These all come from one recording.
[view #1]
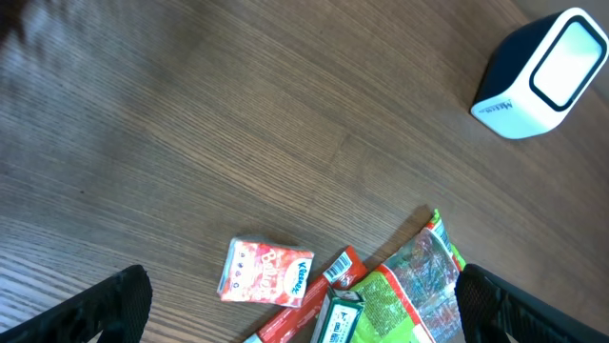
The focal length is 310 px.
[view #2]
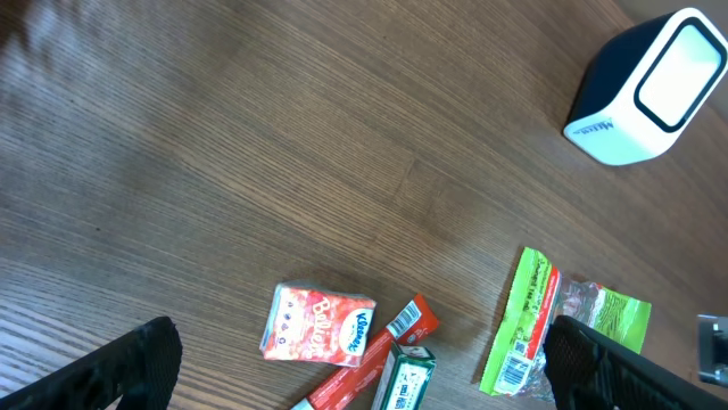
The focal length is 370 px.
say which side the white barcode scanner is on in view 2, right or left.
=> Right.
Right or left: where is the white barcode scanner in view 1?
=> Right.
